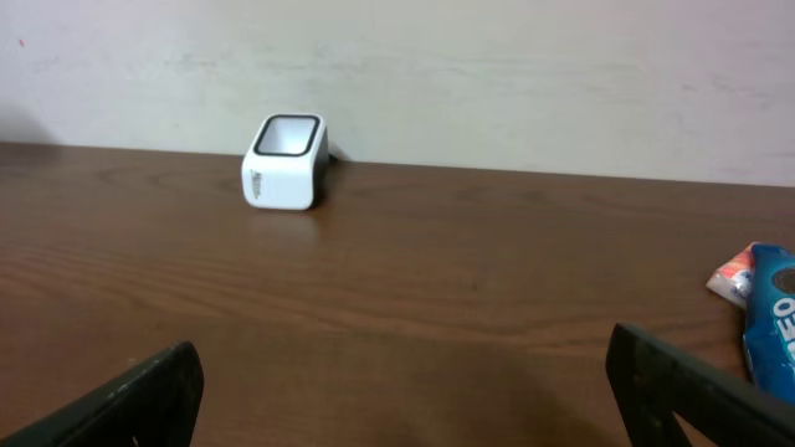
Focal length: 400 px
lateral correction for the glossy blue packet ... Right.
